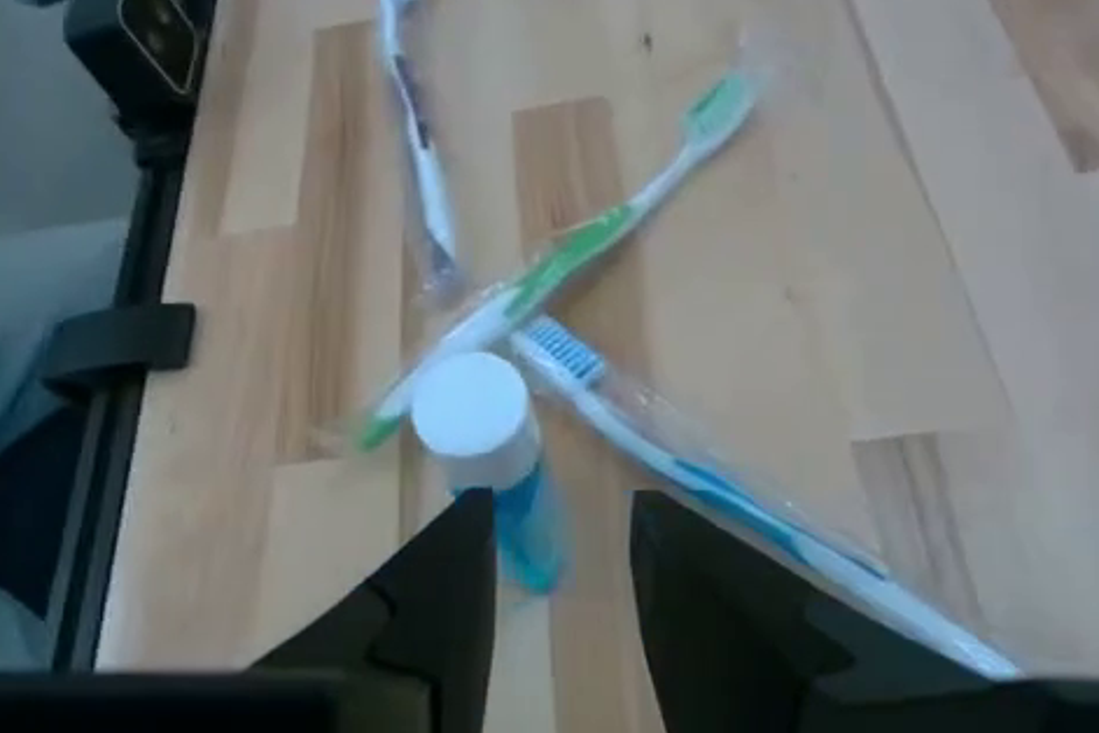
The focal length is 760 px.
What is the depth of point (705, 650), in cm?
7.6
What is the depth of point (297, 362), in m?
0.264
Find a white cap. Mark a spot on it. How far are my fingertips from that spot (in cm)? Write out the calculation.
Where the fingertips would meet: pixel (569, 521), depth ≈ 10.9 cm
White cap: pixel (474, 421), depth ≈ 14.0 cm
Ahead = object depth - fingertip depth = 14.0 - 10.9 = 3.1 cm
Right of the fingertips ≈ -1.4 cm
Down from the fingertips ≈ -1.3 cm
Straight-line distance = √(ahead² + right² + down²) = √(3.1² + (-1.4)² + (-1.3)²) = 3.6 cm
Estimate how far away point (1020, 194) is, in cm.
23.5
